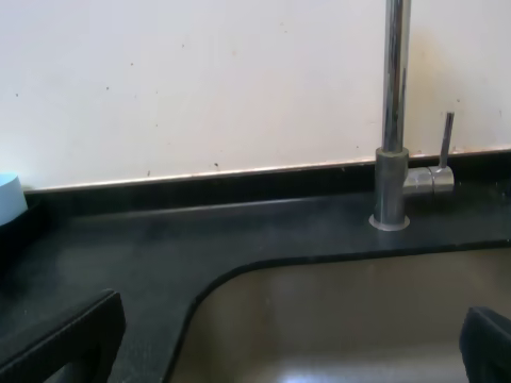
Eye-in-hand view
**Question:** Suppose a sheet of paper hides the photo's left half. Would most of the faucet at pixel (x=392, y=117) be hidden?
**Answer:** no

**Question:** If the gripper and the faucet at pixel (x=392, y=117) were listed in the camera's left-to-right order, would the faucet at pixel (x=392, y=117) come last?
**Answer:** yes

